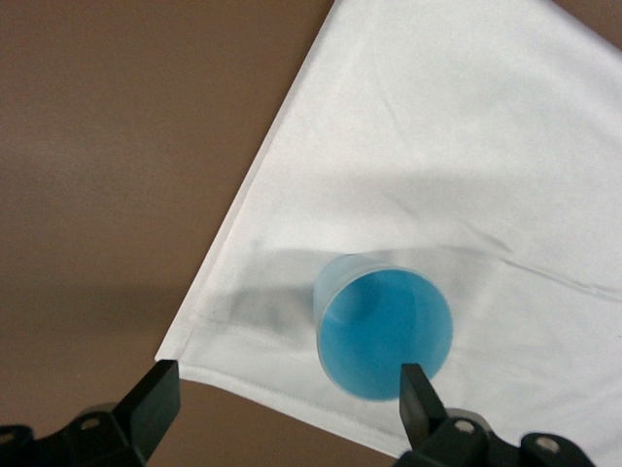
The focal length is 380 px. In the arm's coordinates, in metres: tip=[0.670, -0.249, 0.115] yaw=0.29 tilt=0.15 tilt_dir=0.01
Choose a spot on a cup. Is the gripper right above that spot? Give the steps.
Cup: pixel (385, 327)
Going straight down, the gripper lands at: (277, 303)
Gap right in the image ≈ 0.073 m
Gap up in the image ≈ -0.014 m
Image right, in the arm's axes = (cos(yaw), sin(yaw)) = (cos(0.29), sin(0.29)) = (0.958, 0.286)
Image up, in the arm's axes = (-sin(yaw), cos(yaw)) = (-0.286, 0.958)
Move = gap right * image right + gap up * image up = 0.073 * (0.958, 0.286) + (-0.014) * (-0.286, 0.958) = (0.074, 0.007) m
New position = tip + move = (0.670, -0.249) + (0.074, 0.007) = (0.744, -0.242) m
Length of the move = sqrt(0.074^2 + 0.007^2) = 0.074 m
Lined up (within 0.02 m)? 0.074 >= 0.02, so no
